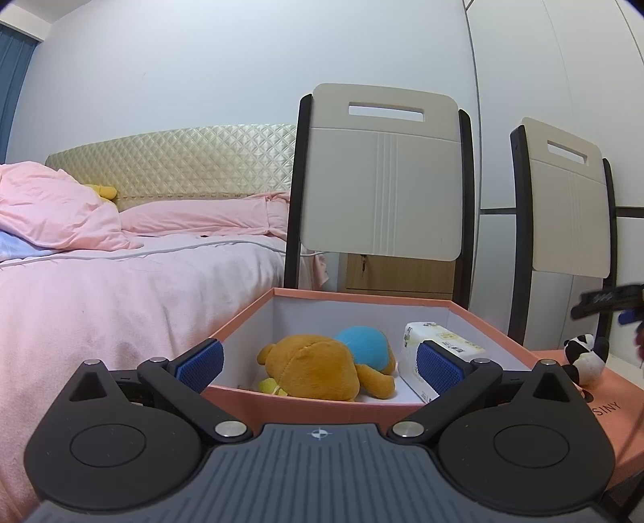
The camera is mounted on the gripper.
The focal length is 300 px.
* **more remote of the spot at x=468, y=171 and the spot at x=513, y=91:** the spot at x=513, y=91
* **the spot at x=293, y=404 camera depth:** 18 centimeters
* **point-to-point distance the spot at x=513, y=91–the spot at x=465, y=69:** 45 centimeters
